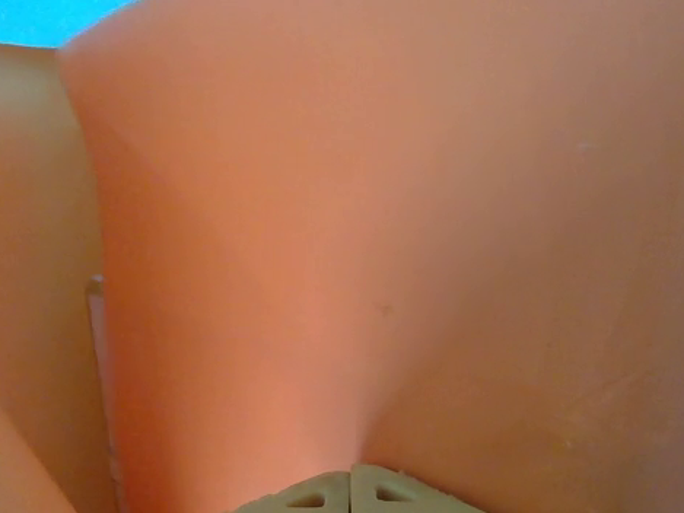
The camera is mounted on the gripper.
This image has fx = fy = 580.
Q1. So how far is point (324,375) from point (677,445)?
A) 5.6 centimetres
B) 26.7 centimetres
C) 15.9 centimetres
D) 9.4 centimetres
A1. A)

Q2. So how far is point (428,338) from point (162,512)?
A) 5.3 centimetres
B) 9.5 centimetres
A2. B)

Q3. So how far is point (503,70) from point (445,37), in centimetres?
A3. 1.1 centimetres

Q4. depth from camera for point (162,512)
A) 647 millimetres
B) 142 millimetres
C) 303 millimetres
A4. B)

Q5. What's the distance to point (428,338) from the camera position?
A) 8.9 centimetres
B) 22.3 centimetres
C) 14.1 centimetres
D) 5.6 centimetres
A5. A)

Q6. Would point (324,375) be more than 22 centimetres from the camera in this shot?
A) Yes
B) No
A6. B)

